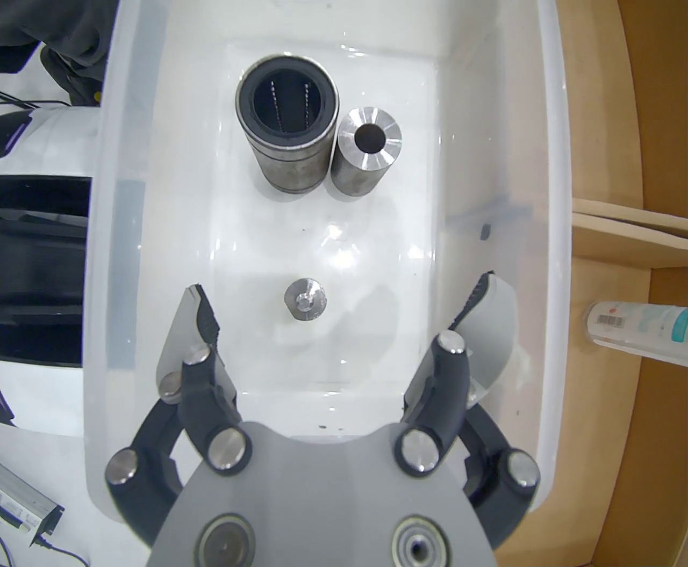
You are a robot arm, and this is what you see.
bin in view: Yes.
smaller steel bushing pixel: 367,151
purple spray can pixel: Not in frame.
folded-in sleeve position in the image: Not found.
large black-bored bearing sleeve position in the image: 289,144
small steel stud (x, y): 306,300
